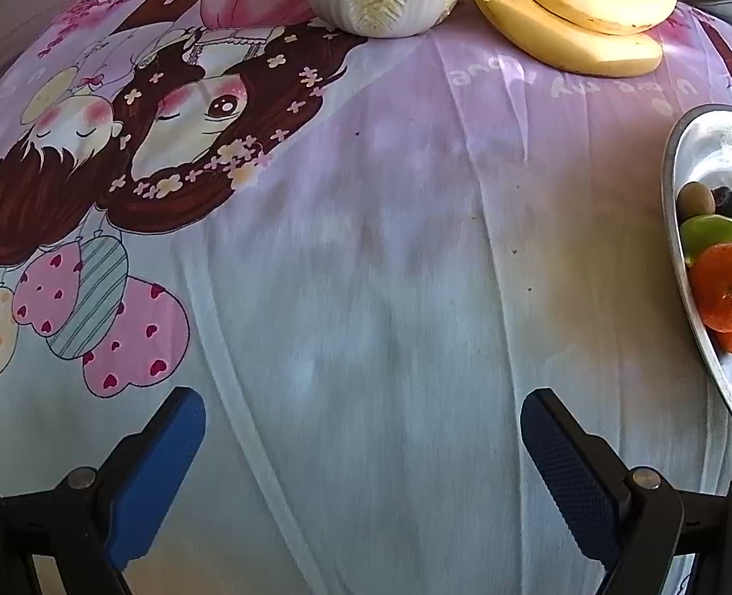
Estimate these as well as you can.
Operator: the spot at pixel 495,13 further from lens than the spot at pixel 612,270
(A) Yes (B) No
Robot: A
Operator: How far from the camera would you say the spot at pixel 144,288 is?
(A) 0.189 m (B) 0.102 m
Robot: A
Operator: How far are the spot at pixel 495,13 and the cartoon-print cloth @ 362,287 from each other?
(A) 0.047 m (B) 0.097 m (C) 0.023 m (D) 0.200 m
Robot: D
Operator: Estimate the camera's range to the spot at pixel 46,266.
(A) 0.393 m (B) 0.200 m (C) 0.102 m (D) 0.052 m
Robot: B
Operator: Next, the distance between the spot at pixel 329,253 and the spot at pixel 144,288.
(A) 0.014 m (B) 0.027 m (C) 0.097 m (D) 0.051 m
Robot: C
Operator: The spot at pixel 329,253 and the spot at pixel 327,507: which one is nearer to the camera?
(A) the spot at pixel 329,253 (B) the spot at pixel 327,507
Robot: B
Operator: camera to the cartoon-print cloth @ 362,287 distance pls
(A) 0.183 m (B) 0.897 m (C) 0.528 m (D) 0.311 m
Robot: A
